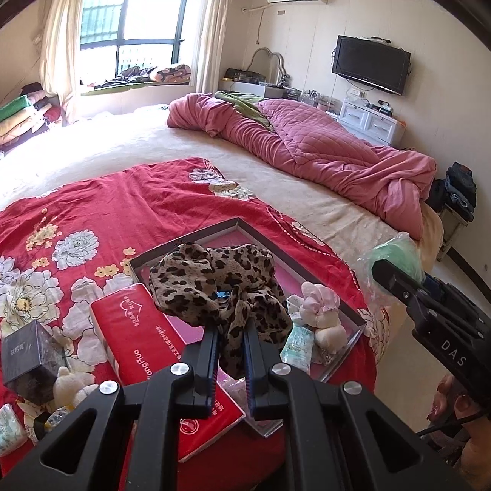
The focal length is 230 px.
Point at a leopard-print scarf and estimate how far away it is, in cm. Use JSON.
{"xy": [219, 287], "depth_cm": 13.1}
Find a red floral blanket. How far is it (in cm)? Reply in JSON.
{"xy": [83, 212], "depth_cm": 46.0}
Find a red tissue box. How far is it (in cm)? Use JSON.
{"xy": [144, 329], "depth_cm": 20.3}
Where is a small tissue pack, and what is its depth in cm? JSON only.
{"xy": [297, 340], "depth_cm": 25.1}
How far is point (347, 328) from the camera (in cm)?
32.1
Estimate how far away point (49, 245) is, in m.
0.370
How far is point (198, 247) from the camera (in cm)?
13.4
